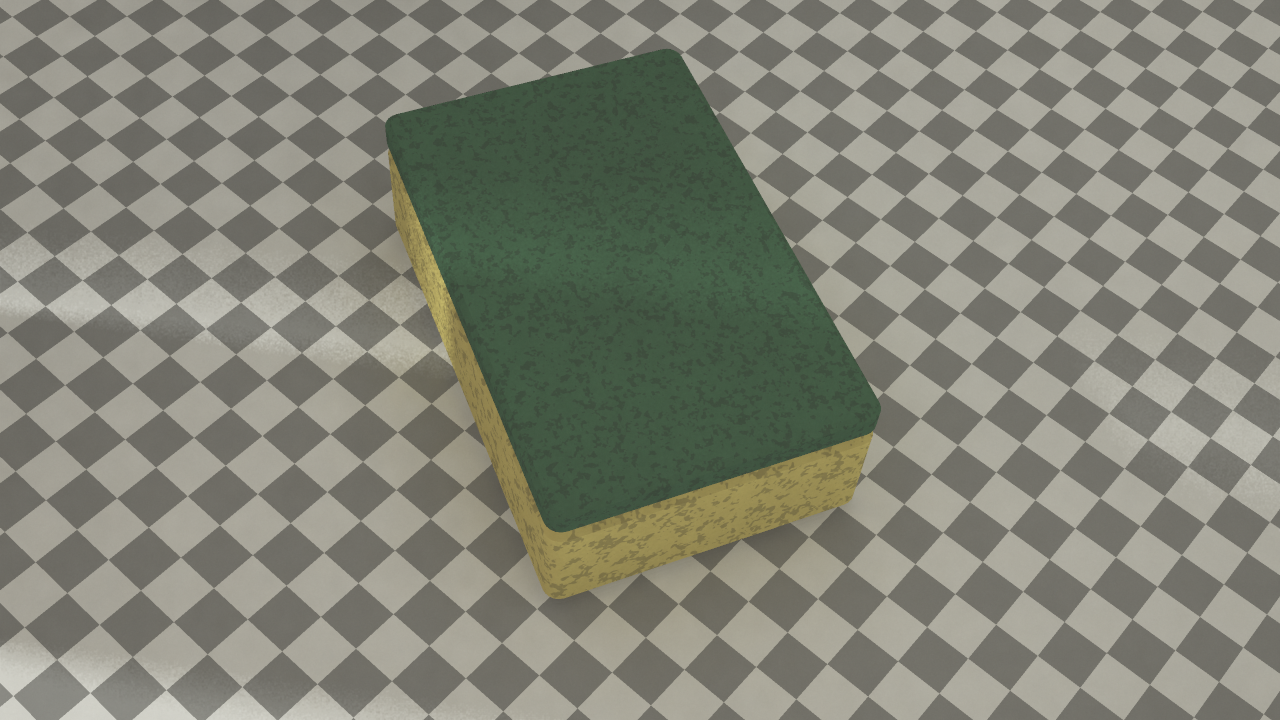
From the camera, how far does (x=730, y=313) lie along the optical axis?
25.7 cm

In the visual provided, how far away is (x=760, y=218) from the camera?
269 mm

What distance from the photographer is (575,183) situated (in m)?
0.271

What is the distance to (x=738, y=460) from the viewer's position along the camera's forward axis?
0.242 meters

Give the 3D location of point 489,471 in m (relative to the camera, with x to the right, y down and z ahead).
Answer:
(-0.026, 0.019, 0.271)

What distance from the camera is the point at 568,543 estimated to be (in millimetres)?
242

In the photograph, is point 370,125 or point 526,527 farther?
point 370,125

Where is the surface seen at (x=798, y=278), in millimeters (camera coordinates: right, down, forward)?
(26, -13, 262)

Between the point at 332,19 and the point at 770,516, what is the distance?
0.482 feet

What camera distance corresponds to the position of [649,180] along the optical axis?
0.894ft

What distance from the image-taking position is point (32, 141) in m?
0.308

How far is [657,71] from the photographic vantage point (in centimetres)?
28.8

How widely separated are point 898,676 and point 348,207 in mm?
134

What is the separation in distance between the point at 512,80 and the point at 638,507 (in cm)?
11.8

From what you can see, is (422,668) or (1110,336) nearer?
(422,668)

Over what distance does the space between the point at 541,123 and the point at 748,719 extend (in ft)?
0.353

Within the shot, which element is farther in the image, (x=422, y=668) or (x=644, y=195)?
(x=644, y=195)

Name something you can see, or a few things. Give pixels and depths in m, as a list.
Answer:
- sponge (625, 319): 0.255 m
